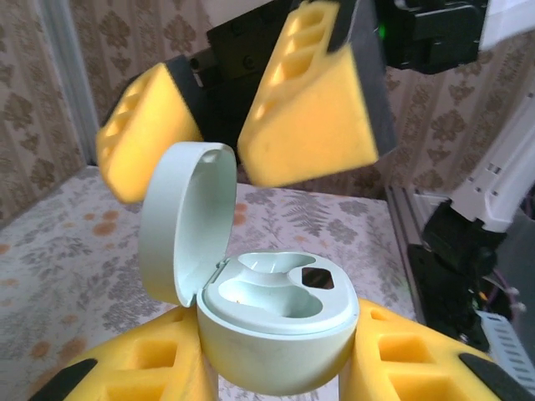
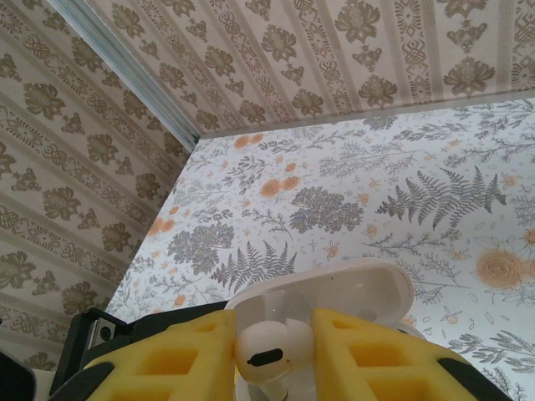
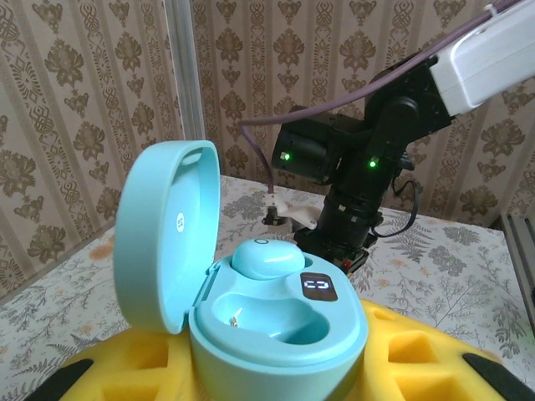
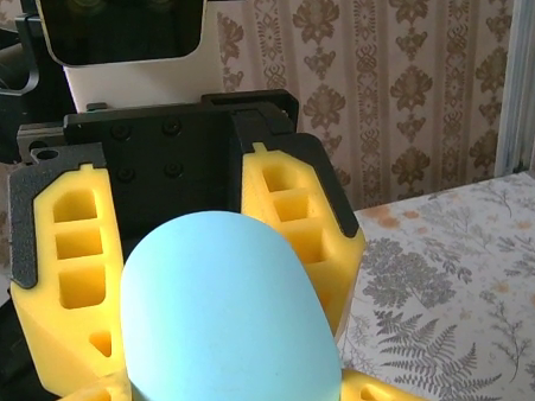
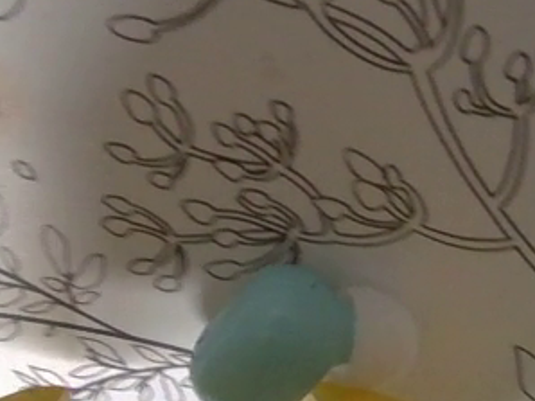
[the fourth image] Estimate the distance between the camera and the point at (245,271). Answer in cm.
9.3
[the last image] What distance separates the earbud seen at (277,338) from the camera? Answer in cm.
8.7
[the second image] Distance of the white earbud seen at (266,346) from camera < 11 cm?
Yes
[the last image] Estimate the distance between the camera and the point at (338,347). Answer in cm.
9.2
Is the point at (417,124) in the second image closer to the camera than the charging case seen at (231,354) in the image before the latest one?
No
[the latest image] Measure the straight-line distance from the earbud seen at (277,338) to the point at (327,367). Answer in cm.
0.9
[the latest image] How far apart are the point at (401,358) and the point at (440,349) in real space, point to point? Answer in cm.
0.5
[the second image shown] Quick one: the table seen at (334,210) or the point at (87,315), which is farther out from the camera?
table seen at (334,210)
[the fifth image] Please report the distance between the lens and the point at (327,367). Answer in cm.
9.2
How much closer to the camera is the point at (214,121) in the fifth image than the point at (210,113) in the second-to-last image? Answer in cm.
7.0
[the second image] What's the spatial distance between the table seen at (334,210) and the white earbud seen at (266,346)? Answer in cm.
43.9
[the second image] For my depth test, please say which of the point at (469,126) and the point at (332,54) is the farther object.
point at (332,54)
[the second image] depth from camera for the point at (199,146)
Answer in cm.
81.3
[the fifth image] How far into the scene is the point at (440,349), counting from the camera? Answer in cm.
9.7
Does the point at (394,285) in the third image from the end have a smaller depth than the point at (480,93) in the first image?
Yes
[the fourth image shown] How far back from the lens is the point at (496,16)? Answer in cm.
73.5
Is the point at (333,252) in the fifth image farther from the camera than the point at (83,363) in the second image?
No
